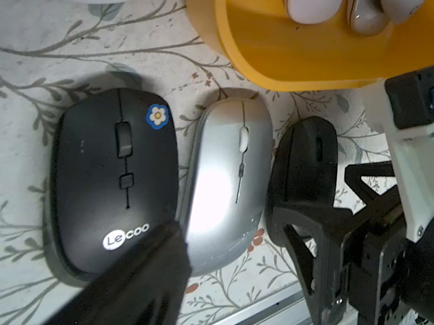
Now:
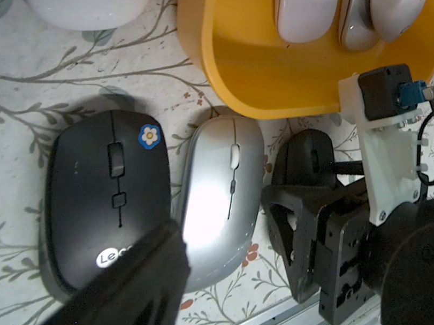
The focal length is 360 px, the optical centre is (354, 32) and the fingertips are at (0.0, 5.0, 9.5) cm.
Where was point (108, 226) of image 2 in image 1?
[115, 207]
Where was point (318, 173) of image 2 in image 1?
[322, 163]
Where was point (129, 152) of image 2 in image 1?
[137, 132]
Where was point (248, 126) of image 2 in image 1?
[256, 109]
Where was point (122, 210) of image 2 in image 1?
[129, 191]
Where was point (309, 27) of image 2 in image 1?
[319, 8]
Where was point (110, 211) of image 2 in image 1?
[117, 192]
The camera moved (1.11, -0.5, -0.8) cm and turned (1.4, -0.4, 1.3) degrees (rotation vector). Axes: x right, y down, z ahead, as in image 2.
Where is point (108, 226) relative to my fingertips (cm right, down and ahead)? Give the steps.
In image 1: (115, 207)
Lens distortion: small
Without the rotation = (115, 207) rotated by (-1.4, 0.4, -1.3) degrees = (120, 223)
Parallax in x = 120 - 108 = 12 px
Pixels from centre = 120 - 354 = -234 px
Depth = (focal length · move right - pixels from centre · move ahead) / parallax = (360 · 1.11 - (-234) · (-0.8)) / 12 = (399.6 - 187.2) / 12 = 212.4 / 12 = 17.7 cm
Right of the camera ≈ -12.1 cm
Down from the camera ≈ 8.9 cm
From the fingertips = (right, down, depth) - fingertips = (-12.1, 8.9, 17.7) - (0.0, 5.0, 9.5) = (-12.1, 3.9, 8.2) cm
Would the fingertips close on that exact spot? no
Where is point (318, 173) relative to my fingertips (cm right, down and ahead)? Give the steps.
In image 1: (322, 163)
Lens distortion: small
Without the rotation = (322, 163) rotated by (-1.4, 0.4, -1.3) degrees = (327, 174)
Parallax in x = 327 - 318 = 9 px, too small to triangulate
Estimated depth ≈ 29.8 cm
Right of the camera ≈ -3.0 cm
Down from the camera ≈ 11.0 cm
From the fingertips = (right, down, depth) - fingertips = (-3.0, 11.0, 29.8) - (0.0, 5.0, 9.5) = (-3.0, 6.0, 20.3) cm
Would the fingertips close on that exact spot? no
